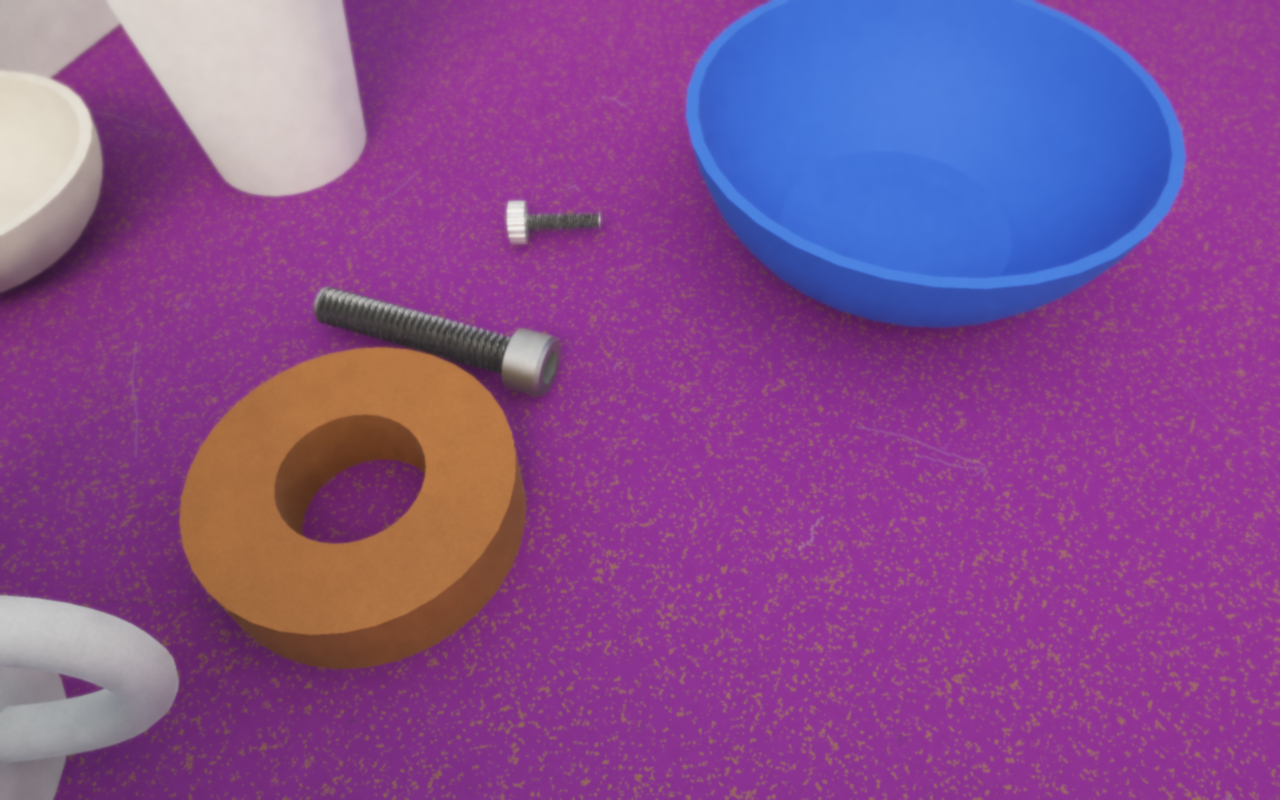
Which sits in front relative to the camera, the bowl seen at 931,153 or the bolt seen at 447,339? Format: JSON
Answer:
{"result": "bolt"}
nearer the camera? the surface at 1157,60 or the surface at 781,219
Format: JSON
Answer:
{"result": "surface at 781,219"}
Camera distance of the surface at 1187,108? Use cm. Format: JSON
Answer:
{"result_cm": 29.5}
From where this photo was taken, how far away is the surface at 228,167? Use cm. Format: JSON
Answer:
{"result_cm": 27.1}
